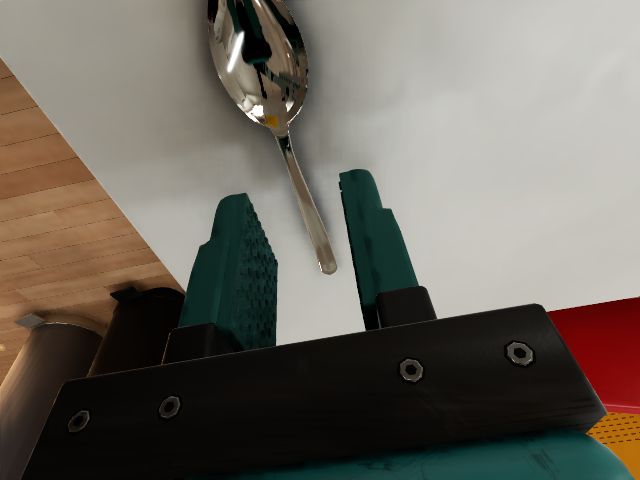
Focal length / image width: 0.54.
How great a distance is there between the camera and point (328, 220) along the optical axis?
172mm

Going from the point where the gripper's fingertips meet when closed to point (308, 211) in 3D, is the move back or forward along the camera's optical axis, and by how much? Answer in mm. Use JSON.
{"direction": "forward", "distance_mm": 25}

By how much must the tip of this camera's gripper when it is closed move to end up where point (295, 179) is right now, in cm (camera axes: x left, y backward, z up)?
(0.4, -0.8, 1.7)

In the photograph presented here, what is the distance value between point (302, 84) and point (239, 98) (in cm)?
2.2

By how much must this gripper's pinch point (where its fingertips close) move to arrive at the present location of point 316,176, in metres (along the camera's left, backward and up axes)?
(-0.004, -0.022, 0.021)

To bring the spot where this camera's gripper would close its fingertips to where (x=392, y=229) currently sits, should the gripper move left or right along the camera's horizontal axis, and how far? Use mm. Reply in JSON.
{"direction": "right", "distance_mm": 24}

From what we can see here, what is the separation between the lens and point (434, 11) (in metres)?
0.113

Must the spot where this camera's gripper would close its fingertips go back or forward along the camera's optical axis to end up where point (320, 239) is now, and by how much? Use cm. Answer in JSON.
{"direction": "forward", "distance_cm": 4.4}

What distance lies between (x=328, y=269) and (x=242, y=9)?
12.4 centimetres

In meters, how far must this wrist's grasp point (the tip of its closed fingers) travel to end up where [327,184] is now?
0.033

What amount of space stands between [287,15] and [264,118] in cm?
3.2

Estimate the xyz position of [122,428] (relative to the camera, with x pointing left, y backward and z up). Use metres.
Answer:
(0.035, -0.063, -0.033)

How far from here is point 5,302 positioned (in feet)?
4.451

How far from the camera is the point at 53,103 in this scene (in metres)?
0.124

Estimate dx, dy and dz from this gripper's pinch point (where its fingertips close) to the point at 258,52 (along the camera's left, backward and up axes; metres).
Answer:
(0.014, 0.016, 0.054)

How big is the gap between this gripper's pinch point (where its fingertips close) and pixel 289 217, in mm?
39

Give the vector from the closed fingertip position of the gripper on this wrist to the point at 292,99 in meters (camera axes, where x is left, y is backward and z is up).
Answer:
(0.004, 0.009, 0.042)

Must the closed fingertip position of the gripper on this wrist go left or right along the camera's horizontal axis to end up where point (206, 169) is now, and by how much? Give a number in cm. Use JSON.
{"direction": "left", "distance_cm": 4.1}

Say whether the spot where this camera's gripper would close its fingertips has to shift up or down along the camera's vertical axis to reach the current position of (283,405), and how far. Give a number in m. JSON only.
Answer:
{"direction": "down", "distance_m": 0.034}

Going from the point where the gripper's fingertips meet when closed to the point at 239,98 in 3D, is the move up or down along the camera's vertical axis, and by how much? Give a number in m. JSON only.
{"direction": "up", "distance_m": 0.041}
